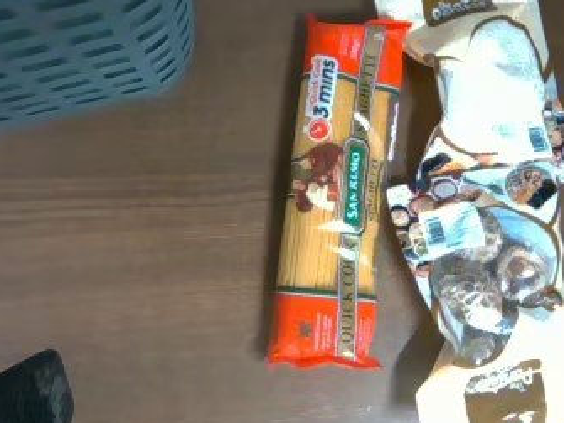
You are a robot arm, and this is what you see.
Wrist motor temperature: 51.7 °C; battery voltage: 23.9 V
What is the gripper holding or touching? Nothing that can be seen.
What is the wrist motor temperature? The wrist motor temperature is 51.7 °C.
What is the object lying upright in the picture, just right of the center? It is a packet of San Remo quick cook spaghetti.
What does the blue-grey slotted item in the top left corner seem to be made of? It seems to be made of plastic.
Let me know the depth of the slim orange spaghetti packet @ x=344, y=213. Spell it out. forty-four centimetres
